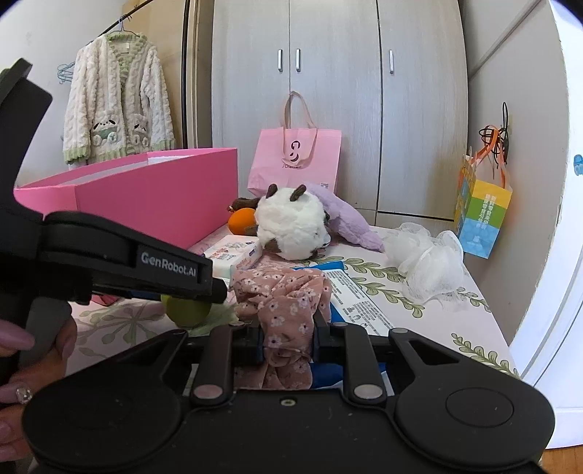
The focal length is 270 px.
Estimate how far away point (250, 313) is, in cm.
13.0
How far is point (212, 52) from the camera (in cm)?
91.9
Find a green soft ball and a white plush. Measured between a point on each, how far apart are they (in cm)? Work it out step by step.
Green soft ball: at (187, 313), depth ≈ 18.5 cm
White plush: at (294, 222), depth ≈ 26.8 cm
Difference across the image ≈ 10.8 cm
Depth difference = 26.8 - 18.5 = 8.3 cm
Straight-line distance = sqrt(difference across the image^2 + depth difference^2) = sqrt(10.8^2 + 8.3^2) = 13.6 cm
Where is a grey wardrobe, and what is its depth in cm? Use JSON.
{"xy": [383, 76], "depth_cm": 80.8}
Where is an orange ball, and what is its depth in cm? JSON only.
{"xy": [241, 219], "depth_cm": 32.7}
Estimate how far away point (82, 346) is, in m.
0.153
